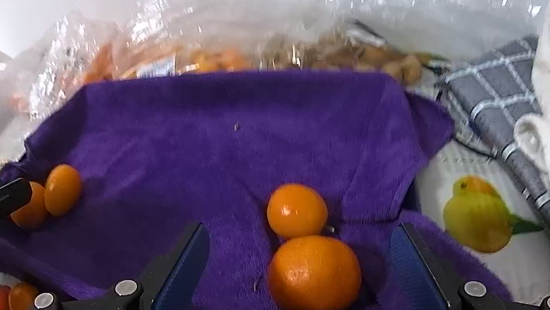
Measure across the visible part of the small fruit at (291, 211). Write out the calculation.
Actual span ≈ 3.2 cm
Endpoints: (266, 216), (326, 205)
Span in the image = √((326 - 266)² + (216 - 205)²) = 61 px
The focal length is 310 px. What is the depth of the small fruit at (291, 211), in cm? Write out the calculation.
Depth = focal length · actual span / span in the image = 310 · 3.2 / 61 = 16.3 cm
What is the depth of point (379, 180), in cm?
17.5
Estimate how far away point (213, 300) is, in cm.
14.3
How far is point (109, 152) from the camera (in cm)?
23.9
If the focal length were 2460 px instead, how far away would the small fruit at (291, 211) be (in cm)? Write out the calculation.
Depth = focal length · actual span / span in the image = 2460 · 3.2 / 61 = 129.0 cm
